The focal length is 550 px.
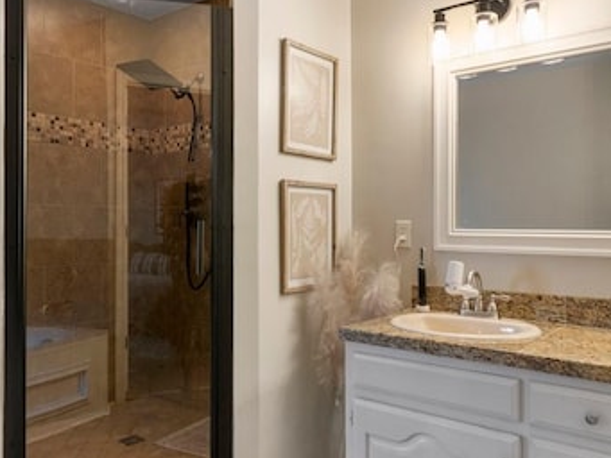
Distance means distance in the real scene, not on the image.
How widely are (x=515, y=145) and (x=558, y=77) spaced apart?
30 centimetres

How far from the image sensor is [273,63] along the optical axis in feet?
7.46

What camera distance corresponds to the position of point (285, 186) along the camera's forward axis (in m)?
2.30

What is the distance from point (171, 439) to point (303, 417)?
1.89 ft

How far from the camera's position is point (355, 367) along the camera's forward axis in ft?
6.54

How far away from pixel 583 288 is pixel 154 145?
1.79 m

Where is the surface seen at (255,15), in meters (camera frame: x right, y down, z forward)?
(-0.20, -0.86, 2.19)

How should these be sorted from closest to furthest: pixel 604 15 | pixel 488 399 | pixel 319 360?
pixel 488 399 < pixel 604 15 < pixel 319 360

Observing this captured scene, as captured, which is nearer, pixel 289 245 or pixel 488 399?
pixel 488 399

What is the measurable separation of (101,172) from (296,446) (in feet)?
4.73

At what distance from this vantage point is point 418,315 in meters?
2.20

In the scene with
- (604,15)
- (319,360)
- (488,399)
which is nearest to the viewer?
(488,399)

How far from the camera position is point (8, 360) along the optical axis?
6.58ft

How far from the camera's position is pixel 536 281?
215 cm

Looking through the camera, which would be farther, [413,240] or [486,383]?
[413,240]

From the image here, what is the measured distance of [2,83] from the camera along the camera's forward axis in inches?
78.4

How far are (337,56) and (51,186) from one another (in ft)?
4.61

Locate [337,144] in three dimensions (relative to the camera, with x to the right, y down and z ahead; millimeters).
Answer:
(154, -406, 2612)

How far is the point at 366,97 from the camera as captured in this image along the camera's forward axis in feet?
8.64

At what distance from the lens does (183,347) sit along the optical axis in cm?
238

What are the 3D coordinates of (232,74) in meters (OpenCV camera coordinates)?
(-0.30, -0.63, 2.22)

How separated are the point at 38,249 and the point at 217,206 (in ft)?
2.30
